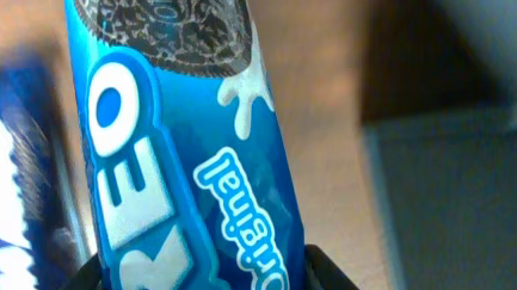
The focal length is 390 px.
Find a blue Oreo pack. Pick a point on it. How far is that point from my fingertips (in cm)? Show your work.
Where the fingertips would meet: at (200, 268), depth ≈ 9.5 cm
Blue Oreo pack: at (199, 226), depth ≈ 7.0 cm
Ahead = object depth − fingertip depth = 7.0 − 9.5 = -2.5 cm
Right of the fingertips ≈ 0.0 cm
Down from the fingertips ≈ -1.7 cm
Straight-line distance = √(ahead² + right² + down²) = √((-2.5)² + 0.0² + (-1.7)²) = 3.0 cm
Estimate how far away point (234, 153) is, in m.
0.074
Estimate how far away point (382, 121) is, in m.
0.150
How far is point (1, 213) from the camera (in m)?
0.119
